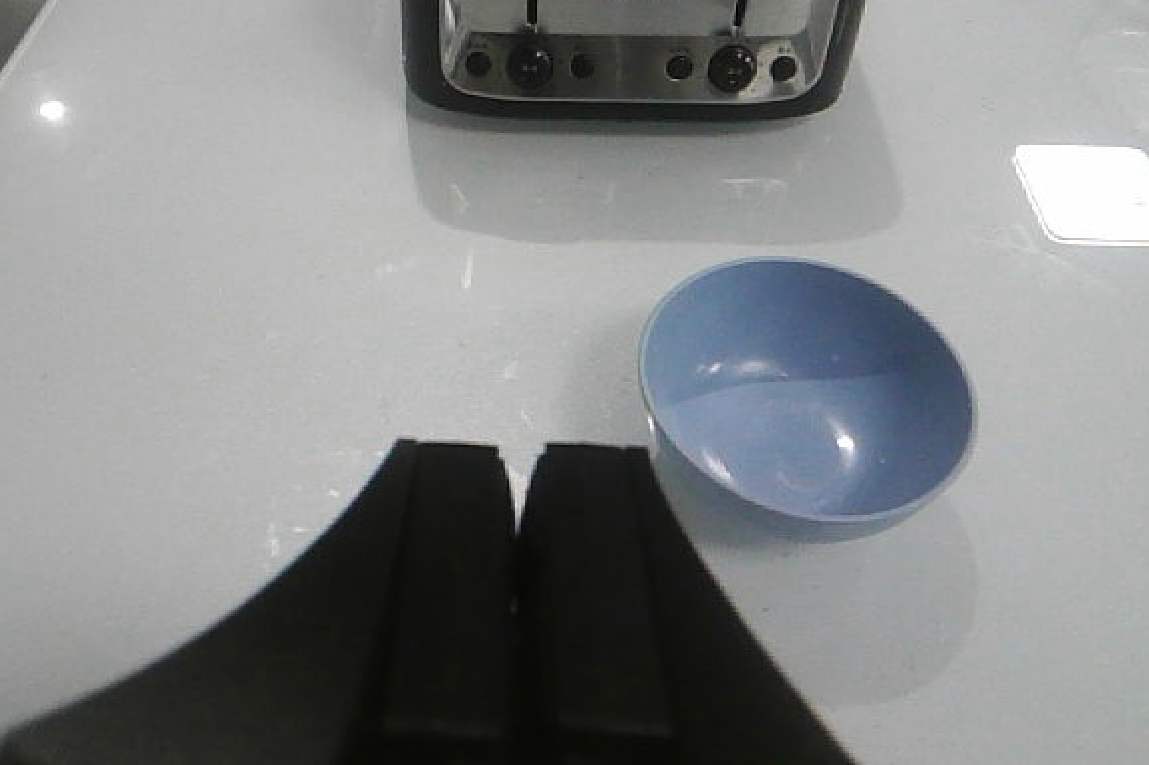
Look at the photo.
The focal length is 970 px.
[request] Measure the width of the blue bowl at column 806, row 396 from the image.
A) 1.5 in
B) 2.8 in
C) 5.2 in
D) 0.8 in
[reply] C
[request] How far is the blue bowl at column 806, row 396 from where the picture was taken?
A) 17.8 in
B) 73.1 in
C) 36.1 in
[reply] A
